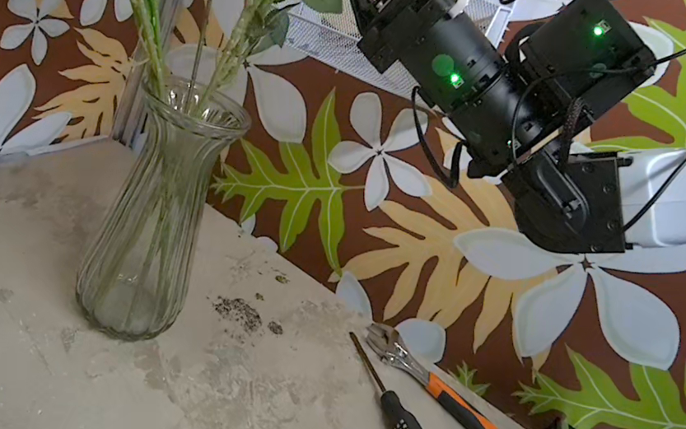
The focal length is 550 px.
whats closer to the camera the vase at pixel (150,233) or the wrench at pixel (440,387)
the vase
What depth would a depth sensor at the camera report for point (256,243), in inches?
29.9 inches
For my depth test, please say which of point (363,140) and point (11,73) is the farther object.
point (363,140)
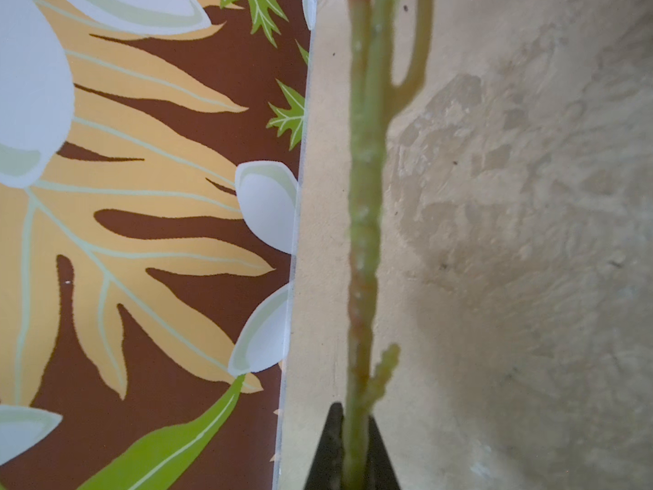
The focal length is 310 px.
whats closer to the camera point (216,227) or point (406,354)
point (406,354)
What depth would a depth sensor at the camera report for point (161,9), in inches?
8.5 inches
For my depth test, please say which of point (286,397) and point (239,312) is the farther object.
point (239,312)
